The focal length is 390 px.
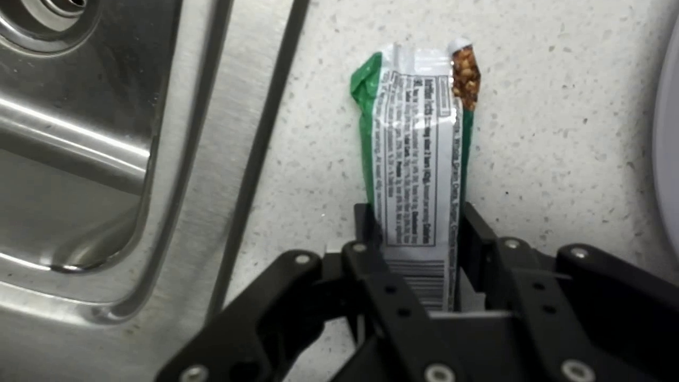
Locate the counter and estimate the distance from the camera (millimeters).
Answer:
(313,175), 174 millimeters

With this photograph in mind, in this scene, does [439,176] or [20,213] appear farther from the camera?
[20,213]

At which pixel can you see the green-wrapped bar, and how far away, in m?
(413, 158), 0.143 m

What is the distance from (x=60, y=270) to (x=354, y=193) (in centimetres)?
16.7

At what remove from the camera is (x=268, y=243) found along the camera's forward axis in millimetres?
187

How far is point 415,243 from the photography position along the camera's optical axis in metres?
0.154

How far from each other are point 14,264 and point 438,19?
0.818 feet

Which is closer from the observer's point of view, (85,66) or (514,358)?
(514,358)

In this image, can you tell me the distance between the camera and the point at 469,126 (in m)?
0.144

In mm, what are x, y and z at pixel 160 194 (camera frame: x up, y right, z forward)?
(-4, -87, 185)

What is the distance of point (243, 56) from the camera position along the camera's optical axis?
0.158 meters

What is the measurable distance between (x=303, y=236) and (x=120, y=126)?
7.84 inches

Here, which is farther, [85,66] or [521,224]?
[85,66]

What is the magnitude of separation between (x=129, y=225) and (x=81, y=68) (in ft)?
0.533

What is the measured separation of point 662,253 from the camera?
172 mm

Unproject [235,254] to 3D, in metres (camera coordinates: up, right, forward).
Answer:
(-0.034, -0.053, 0.190)

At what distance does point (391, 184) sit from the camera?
5.83 inches

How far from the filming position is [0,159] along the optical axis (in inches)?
10.99

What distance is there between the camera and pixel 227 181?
176mm
